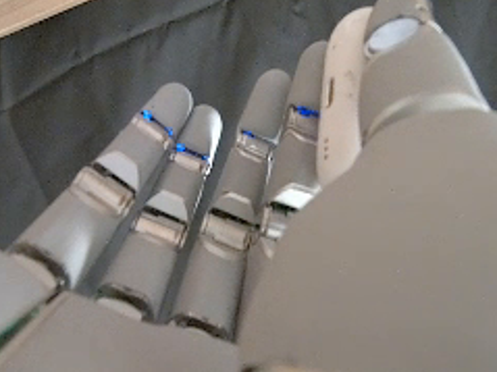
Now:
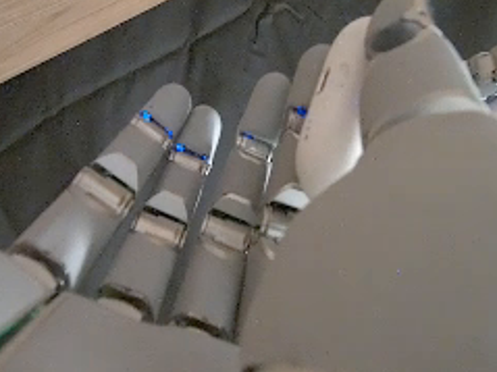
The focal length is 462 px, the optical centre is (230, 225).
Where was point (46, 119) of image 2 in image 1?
[76, 66]
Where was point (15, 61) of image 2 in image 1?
[47, 1]
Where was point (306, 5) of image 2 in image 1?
out of view
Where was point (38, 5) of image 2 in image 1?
out of view
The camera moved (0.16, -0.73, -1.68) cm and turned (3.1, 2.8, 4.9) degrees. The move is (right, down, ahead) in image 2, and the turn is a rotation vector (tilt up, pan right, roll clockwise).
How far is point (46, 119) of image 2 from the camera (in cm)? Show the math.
Same point in image 1: (76, 66)
Lens distortion: small, but non-square pixels can throw off triangulation
Depth ≈ 51.5 cm
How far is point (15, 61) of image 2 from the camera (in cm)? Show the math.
Same point in image 1: (47, 1)
Lens distortion: small, but non-square pixels can throw off triangulation
Depth ≈ 46.6 cm
